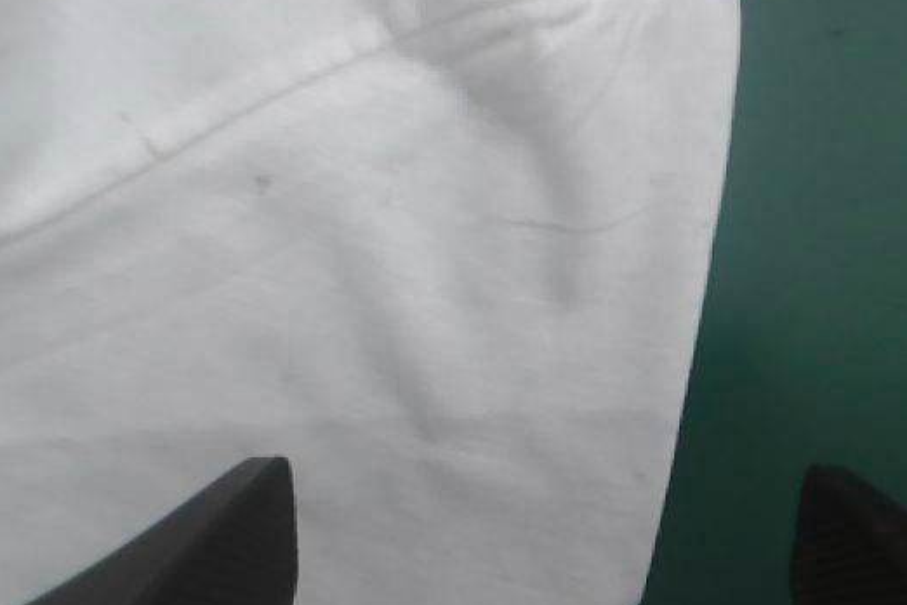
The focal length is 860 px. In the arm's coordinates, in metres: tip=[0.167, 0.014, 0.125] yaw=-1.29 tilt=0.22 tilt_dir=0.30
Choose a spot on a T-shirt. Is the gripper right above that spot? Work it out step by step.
T-shirt: at (331, 320)
Spot straight below the gripper: (544, 419)
Error right in the picture ≈ -0.042 m
Error up in the picture ≈ 0.019 m
Picture right, in the arm's axes = (cos(yaw), sin(yaw)) = (cos(-1.29), sin(-1.29)) = (0.277, -0.961)
Picture up, in the arm's axes = (-sin(yaw), cos(yaw)) = (0.961, 0.277)
Move = error right · picture right + error up · picture up = -0.042 · (0.277, -0.961) + 0.019 · (0.961, 0.277) = (0.007, 0.046) m
New position = tip + move = (0.167, 0.014) + (0.007, 0.046) = (0.174, 0.060) m
Distance to move = √(0.007² + 0.046²) = 0.047 m
Lined up (within 0.02 m)? 0.047 ≥ 0.02, so no
